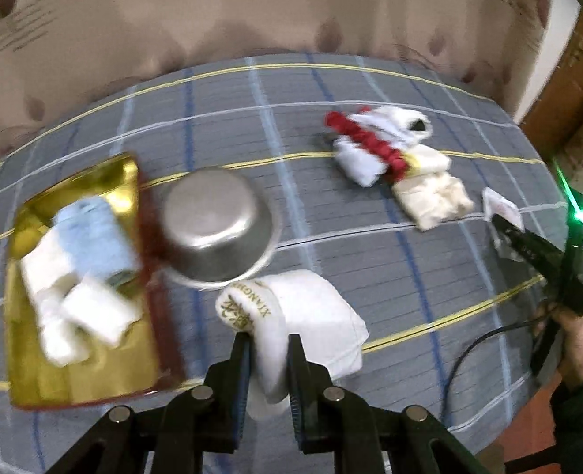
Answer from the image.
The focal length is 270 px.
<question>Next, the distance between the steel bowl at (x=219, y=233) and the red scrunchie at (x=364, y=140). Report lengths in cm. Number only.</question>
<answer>17.8</answer>
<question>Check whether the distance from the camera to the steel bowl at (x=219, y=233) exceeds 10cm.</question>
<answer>Yes.</answer>
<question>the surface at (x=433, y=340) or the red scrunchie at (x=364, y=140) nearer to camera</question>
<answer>surface at (x=433, y=340)</answer>
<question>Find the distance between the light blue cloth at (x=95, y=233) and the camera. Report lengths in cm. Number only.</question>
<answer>21.1</answer>
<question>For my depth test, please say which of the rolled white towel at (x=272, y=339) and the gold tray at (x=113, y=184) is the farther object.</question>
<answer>gold tray</answer>
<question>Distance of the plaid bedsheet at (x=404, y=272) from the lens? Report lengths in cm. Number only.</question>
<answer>25.0</answer>
